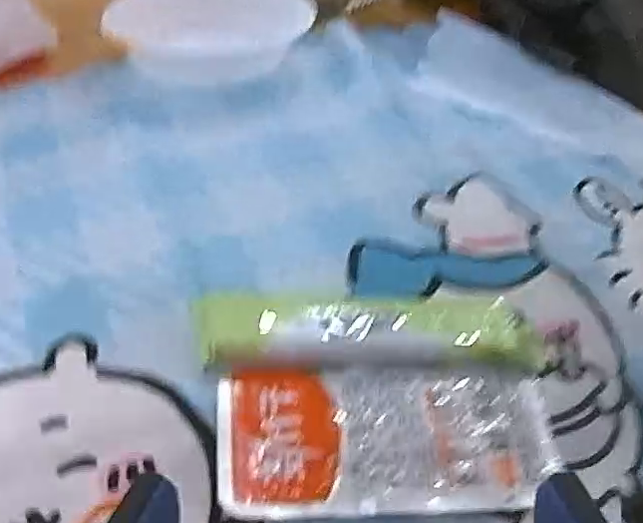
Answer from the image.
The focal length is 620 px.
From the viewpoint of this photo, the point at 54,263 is 0.261 m away.
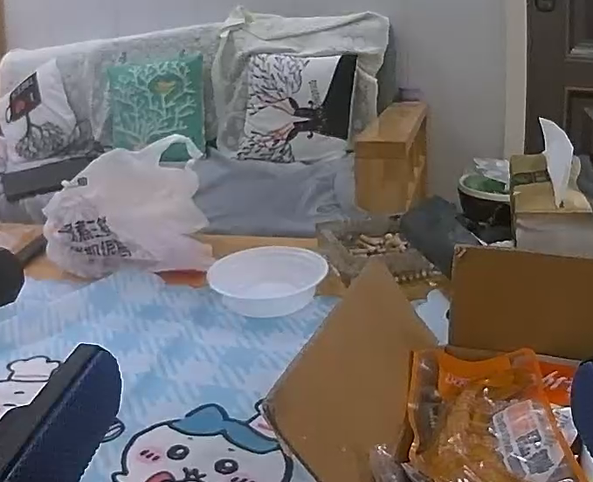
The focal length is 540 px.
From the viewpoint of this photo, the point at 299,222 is 1.245 m away.
